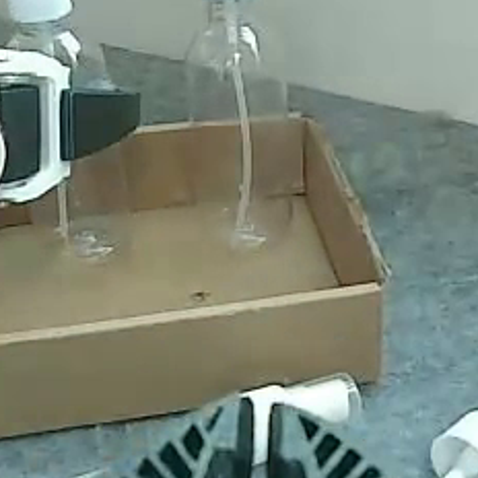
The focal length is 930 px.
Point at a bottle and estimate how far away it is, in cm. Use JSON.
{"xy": [233, 81], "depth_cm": 36.7}
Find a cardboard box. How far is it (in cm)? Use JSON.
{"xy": [33, 338], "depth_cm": 28.7}
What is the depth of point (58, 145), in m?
0.314
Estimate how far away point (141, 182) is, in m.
0.424
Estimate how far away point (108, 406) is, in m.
0.306
